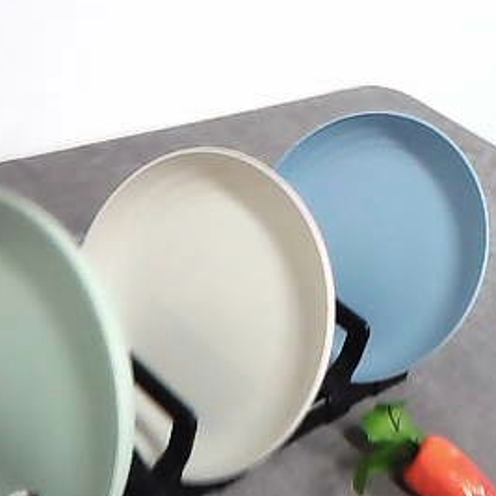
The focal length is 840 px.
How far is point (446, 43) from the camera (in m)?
1.191
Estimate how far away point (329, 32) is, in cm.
101.0
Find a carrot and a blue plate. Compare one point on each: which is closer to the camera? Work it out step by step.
Carrot: at (439, 474), depth: about 55.3 cm
Blue plate: at (391, 188), depth: about 63.1 cm
Comparison: 55.3 < 63.1
Closer: carrot
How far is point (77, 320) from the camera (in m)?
0.414
